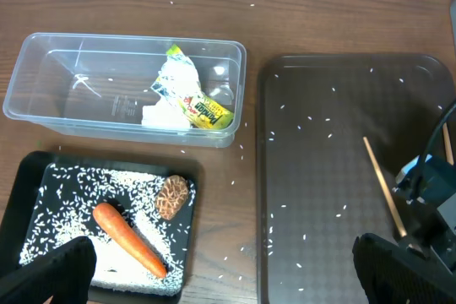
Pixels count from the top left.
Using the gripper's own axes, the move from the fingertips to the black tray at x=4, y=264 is 31.4 cm to the left, 24.2 cm down and 20.4 cm forward.
